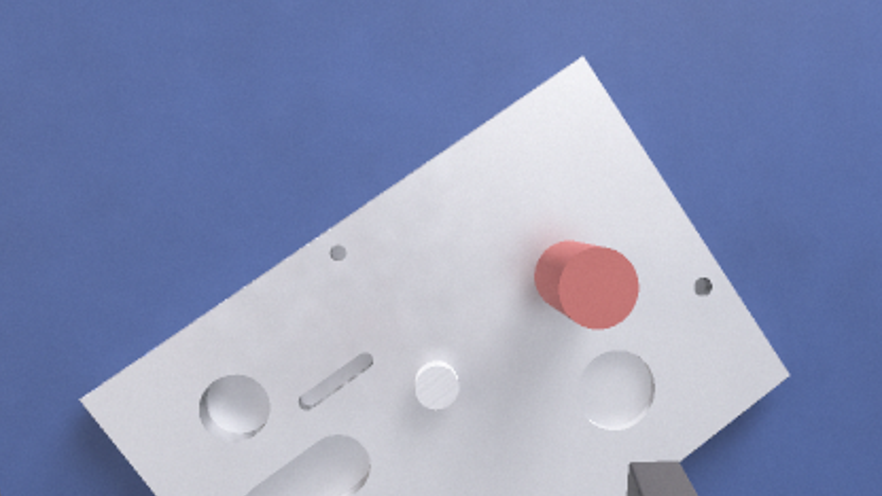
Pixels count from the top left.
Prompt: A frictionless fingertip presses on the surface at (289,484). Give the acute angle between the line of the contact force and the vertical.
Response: around 0°

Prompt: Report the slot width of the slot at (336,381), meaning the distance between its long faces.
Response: around 0.6 cm

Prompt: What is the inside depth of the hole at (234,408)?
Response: around 0.9 cm

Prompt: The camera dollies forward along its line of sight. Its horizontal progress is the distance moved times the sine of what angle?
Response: around 5°

